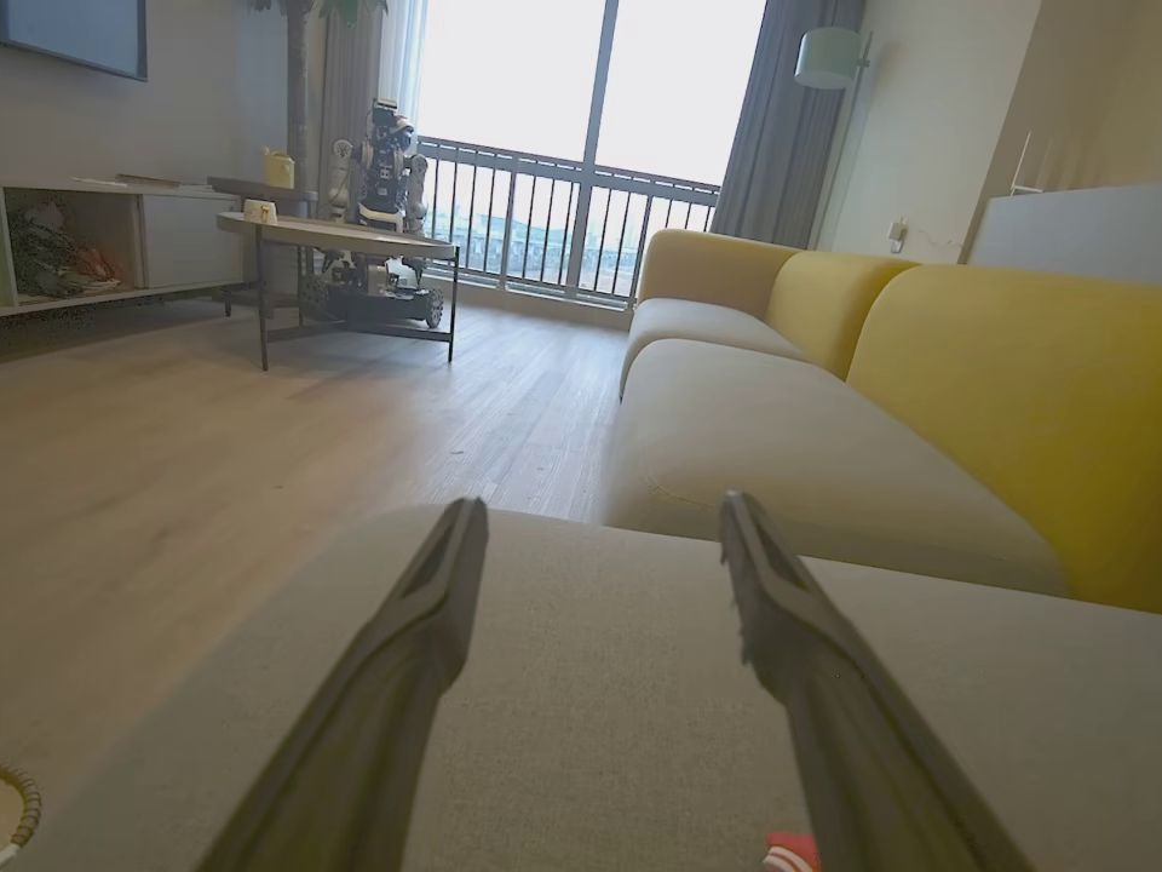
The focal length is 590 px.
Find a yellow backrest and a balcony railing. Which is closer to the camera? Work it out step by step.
Yellow backrest: pixel (1156, 409), depth ~ 66.8 cm
Balcony railing: pixel (553, 219), depth ~ 358.1 cm
Depths: 66.8 < 358.1
Answer: yellow backrest
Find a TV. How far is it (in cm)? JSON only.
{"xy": [85, 32], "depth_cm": 186.4}
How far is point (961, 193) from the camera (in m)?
1.76
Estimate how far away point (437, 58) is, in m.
3.41
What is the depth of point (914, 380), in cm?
125.1
